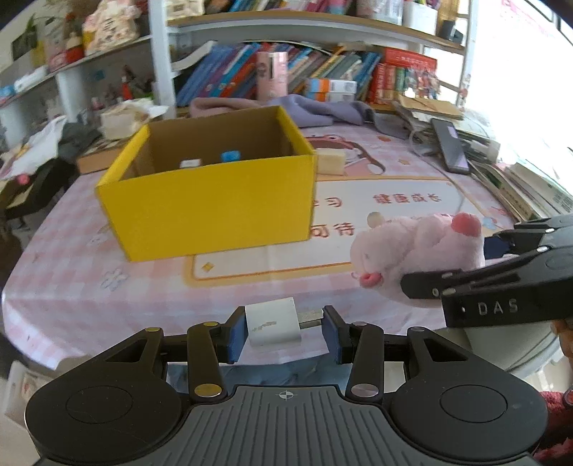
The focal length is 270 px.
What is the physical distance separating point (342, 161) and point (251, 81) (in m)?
0.460

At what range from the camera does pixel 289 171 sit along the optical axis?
26.1cm

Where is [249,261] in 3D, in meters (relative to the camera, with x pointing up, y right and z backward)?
(-0.016, -0.045, -0.311)

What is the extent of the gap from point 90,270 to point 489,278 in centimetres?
41.5

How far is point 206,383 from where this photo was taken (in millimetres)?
62

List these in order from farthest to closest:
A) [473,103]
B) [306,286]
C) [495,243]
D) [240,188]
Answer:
[473,103], [306,286], [240,188], [495,243]

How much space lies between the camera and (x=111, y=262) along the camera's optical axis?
0.301m

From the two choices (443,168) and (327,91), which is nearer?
(443,168)

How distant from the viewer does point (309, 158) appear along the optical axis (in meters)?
0.256

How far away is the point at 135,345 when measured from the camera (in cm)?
8.0

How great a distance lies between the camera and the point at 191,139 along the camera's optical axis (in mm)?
407

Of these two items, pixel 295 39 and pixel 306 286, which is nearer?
pixel 306 286

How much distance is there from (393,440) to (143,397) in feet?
0.193

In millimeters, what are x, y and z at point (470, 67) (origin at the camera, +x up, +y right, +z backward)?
(593, 601, -575)

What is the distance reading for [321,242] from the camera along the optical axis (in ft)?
1.105

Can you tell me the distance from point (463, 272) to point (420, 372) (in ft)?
0.301

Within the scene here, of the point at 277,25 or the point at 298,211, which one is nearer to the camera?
the point at 298,211

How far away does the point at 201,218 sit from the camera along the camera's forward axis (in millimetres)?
280

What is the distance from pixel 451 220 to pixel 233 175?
0.647 feet

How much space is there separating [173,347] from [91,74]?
1.171 m

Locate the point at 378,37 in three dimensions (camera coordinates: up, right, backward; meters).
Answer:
(0.774, 0.334, -0.719)

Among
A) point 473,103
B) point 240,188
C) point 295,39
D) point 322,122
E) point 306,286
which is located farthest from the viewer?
point 473,103

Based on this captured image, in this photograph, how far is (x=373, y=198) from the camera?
41.2 cm
